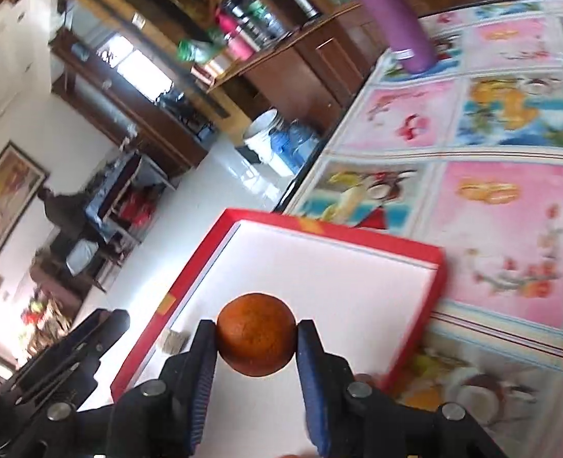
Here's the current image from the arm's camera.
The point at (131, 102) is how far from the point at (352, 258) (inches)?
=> 146.9
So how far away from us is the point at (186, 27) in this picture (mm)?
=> 1719
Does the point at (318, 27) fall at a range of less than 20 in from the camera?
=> nope
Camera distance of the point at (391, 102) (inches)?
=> 14.6
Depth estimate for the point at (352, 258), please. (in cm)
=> 24.7
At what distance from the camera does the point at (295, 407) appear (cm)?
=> 19.2
